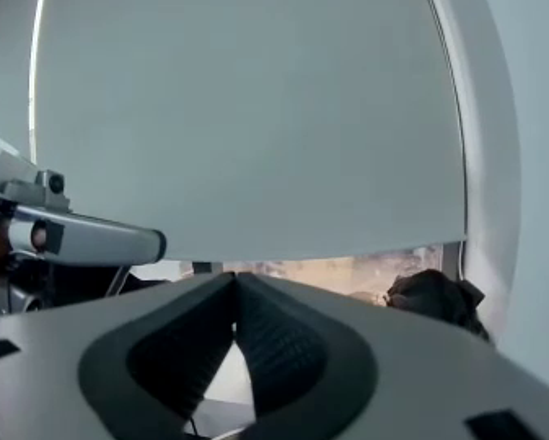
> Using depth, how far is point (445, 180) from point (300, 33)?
I get 628 millimetres.
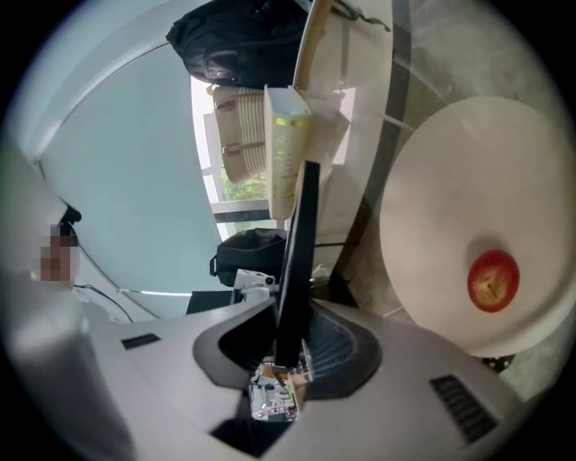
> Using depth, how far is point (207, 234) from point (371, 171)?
I get 866 millimetres.
